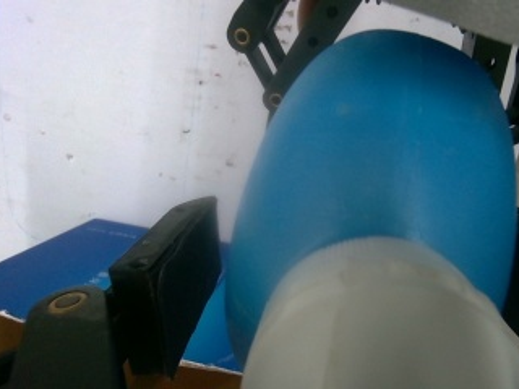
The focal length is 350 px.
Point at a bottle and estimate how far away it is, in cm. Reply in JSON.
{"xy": [385, 166], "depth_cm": 6.9}
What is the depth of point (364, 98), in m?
0.073
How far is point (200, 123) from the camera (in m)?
0.326
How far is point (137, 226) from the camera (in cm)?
35.3
